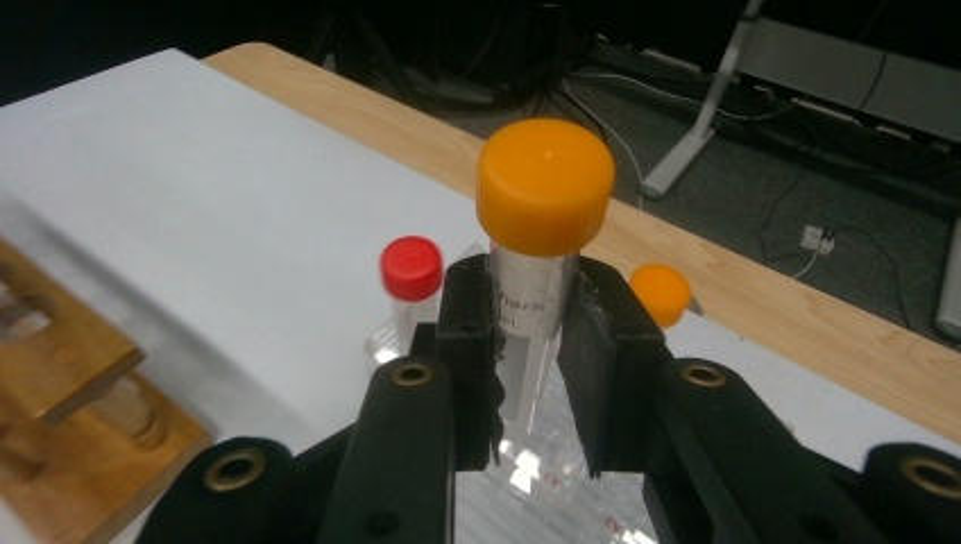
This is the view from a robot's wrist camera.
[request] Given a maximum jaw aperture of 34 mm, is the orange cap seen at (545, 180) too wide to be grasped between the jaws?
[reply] no
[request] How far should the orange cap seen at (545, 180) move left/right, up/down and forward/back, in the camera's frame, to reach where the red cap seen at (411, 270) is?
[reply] left: 30 mm, down: 11 mm, forward: 99 mm
